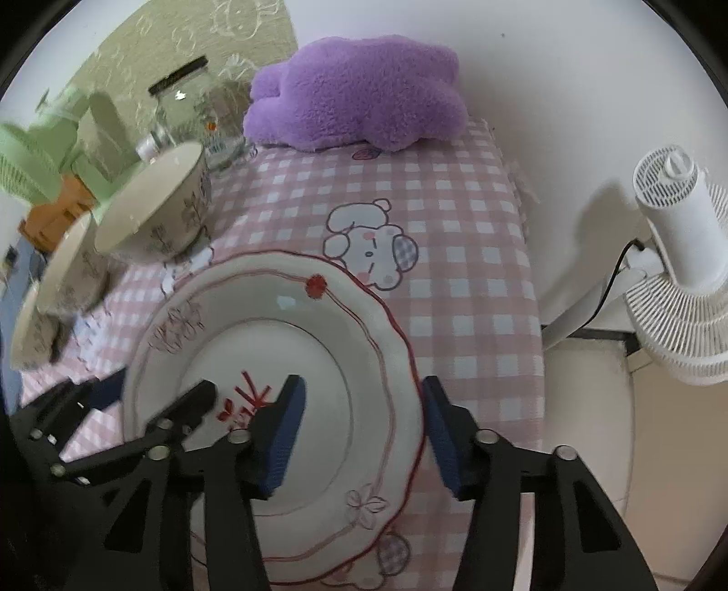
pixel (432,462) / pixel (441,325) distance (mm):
74
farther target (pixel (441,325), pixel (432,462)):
pixel (441,325)
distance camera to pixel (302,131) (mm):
219
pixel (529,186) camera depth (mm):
329
